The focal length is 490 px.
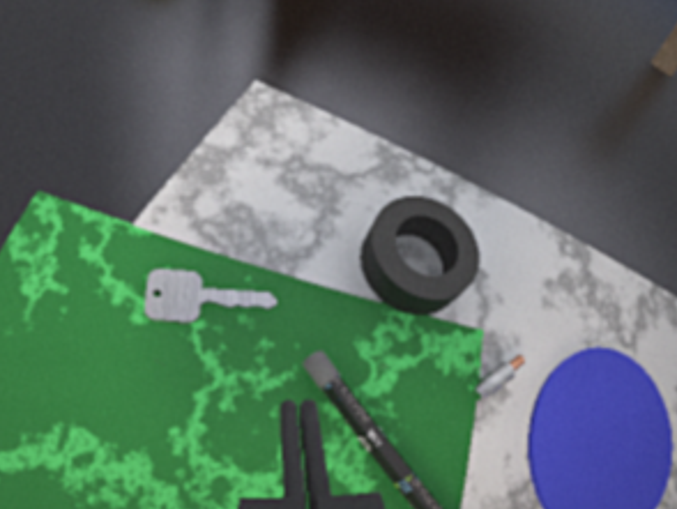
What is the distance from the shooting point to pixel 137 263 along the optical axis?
203 mm

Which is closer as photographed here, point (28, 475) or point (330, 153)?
point (28, 475)

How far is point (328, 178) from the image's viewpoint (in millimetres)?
252

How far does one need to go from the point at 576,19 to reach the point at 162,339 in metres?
2.657

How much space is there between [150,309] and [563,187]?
1483 mm

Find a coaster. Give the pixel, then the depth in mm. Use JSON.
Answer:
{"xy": [599, 445], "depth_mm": 210}

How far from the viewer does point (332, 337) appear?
210 mm

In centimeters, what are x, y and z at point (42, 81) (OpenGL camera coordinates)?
(-84.6, 48.3, -114.6)

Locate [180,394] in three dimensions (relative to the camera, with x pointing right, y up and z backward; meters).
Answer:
(-0.061, -0.057, -0.182)

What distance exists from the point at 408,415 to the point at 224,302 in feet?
0.304

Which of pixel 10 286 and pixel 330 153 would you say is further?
pixel 330 153

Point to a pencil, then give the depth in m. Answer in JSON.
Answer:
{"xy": [401, 473], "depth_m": 0.179}

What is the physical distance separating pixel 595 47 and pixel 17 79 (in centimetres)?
244.9

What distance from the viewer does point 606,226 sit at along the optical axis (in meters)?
1.394

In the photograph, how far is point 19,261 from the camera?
18.6cm

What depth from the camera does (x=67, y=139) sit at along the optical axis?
1.079 metres

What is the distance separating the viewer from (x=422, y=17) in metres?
1.726

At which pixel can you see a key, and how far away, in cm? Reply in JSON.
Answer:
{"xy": [189, 298], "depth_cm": 19.9}

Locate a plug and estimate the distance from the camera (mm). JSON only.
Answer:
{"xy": [498, 378], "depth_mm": 209}

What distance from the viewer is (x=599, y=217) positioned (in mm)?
1406
